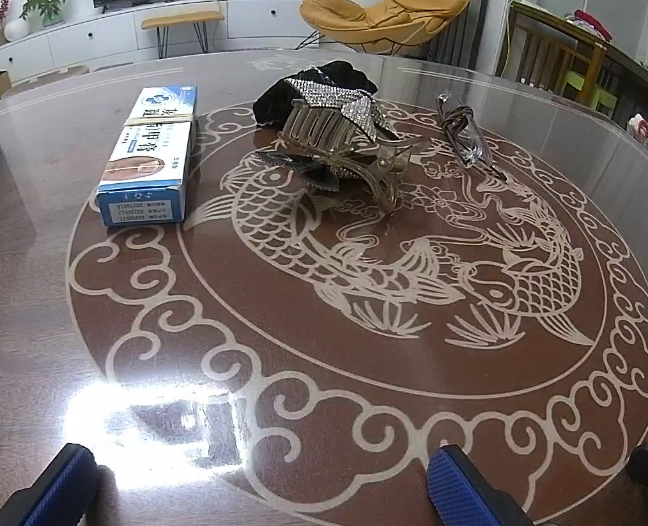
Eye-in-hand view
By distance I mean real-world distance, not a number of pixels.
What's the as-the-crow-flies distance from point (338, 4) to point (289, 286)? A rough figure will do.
approximately 2256 mm

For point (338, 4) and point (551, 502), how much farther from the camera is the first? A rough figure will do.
approximately 1754 mm

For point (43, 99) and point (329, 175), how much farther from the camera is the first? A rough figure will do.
approximately 139 mm

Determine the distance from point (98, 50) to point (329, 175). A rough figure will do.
approximately 2778 mm

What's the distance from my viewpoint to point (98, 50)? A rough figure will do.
approximately 2069 mm

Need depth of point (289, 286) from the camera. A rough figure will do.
approximately 161 mm

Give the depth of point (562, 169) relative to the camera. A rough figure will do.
approximately 310 mm

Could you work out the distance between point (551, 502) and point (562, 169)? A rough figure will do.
approximately 302 mm

